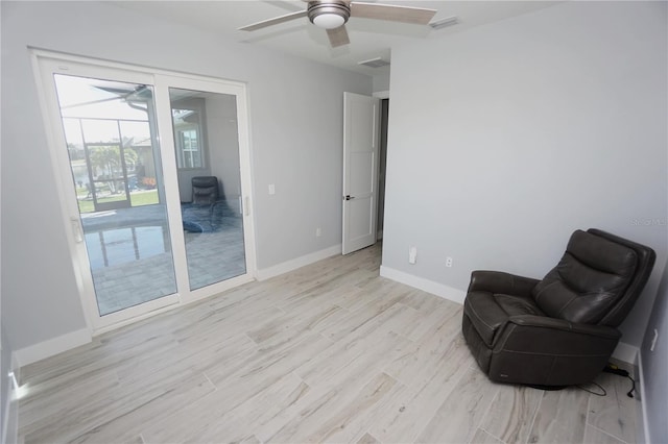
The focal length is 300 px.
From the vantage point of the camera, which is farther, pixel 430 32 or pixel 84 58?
pixel 430 32

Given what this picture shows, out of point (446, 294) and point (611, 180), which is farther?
point (446, 294)

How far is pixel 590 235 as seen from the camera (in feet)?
7.25

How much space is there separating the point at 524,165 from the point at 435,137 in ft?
2.86

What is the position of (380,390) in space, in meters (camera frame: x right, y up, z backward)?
(0.32, -1.17, -2.07)

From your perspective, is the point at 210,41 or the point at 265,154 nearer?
the point at 210,41

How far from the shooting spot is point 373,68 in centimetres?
414

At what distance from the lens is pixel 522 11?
2.41m

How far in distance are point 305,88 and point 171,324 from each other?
305cm

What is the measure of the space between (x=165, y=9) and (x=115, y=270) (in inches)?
90.8

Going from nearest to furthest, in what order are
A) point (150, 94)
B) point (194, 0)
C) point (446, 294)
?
point (194, 0) → point (150, 94) → point (446, 294)

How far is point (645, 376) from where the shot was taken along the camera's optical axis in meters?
2.01

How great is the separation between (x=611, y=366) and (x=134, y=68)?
4438mm

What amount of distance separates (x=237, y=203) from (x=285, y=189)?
0.63 m

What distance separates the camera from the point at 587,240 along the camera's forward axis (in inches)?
86.2

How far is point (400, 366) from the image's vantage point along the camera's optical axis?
229 centimetres

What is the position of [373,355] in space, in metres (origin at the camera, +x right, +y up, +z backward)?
(0.32, -1.08, -2.41)

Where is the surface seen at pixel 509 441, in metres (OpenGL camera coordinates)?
(1.01, -1.26, -1.71)

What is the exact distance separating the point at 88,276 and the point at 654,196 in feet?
14.6

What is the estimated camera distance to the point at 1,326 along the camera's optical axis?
6.70 feet

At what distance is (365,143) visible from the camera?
4477 millimetres

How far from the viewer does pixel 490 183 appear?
112 inches

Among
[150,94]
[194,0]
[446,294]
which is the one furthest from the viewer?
[446,294]
